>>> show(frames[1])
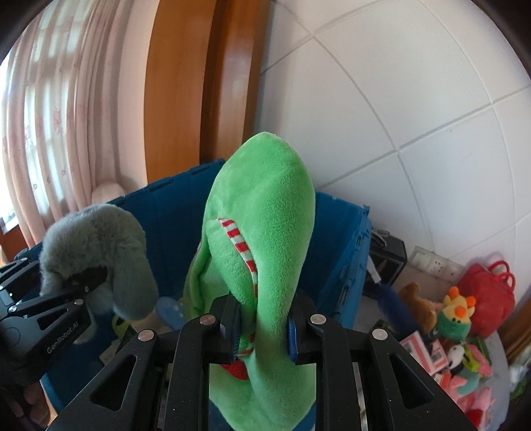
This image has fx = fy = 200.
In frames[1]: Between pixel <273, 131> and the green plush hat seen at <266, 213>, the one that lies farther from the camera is pixel <273, 131>.
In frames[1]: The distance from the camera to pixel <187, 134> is 21.3 inches.
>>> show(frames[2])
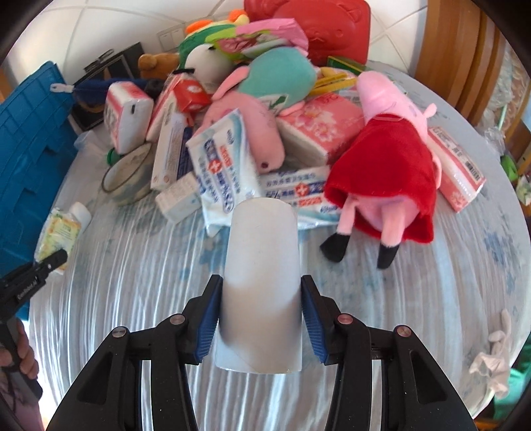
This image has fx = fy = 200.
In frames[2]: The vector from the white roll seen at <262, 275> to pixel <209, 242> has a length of 4.6 inches.
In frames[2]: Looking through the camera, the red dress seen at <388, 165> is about 5.1 inches away.
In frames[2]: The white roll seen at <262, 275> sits 4.1 inches from the camera.
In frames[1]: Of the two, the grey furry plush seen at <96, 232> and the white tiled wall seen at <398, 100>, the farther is the white tiled wall.
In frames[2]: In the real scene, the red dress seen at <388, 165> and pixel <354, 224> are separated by 3.1 inches, point to point.
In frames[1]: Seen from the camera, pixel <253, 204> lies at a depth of 4.1 inches.
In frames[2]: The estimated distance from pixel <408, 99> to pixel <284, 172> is 7.0 inches.
